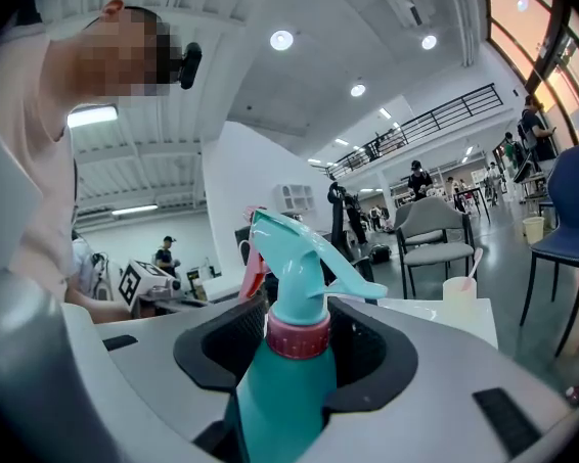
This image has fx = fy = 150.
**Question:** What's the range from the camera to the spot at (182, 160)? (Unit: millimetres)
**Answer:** 2425 mm or so.

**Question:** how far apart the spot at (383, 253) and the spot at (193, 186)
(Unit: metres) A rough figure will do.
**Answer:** Just about 4.21 m.

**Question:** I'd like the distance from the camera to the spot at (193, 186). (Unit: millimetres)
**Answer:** Approximately 3372 mm.

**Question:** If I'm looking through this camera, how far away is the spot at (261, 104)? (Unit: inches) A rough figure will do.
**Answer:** About 175 in.

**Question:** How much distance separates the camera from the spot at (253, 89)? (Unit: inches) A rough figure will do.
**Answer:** Roughly 146 in.

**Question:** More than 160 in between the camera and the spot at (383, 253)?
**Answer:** no

